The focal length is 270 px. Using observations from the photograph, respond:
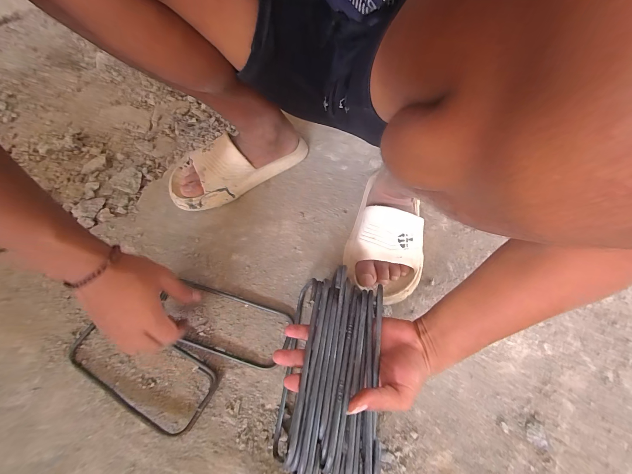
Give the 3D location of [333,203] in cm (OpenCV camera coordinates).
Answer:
(3.3, -6.3, 50.5)

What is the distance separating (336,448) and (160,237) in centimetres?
39.7

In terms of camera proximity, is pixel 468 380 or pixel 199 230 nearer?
pixel 468 380

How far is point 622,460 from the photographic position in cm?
33.0

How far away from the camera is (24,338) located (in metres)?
0.354

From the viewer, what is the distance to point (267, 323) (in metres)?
0.394

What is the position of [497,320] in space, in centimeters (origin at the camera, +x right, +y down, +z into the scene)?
(18.2, 8.3, 26.7)

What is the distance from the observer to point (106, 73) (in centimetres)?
66.3

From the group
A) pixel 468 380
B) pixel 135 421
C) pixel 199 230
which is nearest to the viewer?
pixel 135 421

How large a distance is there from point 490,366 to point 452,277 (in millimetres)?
135

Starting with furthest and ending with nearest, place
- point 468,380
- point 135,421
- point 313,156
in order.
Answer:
point 313,156, point 468,380, point 135,421

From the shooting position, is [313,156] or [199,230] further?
[313,156]

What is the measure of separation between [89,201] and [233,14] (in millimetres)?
440

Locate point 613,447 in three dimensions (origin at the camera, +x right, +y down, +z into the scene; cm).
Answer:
(37.6, 26.6, 33.7)

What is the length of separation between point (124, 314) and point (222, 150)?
0.293m

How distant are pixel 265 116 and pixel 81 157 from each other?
414 mm

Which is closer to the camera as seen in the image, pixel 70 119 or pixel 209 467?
pixel 209 467

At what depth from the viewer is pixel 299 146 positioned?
54.7cm

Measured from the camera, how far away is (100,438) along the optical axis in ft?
1.029

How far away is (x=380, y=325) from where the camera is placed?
31.2cm

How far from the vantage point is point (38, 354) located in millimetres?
351

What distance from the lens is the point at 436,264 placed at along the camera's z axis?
1.484ft

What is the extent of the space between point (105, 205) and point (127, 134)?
7.76 inches
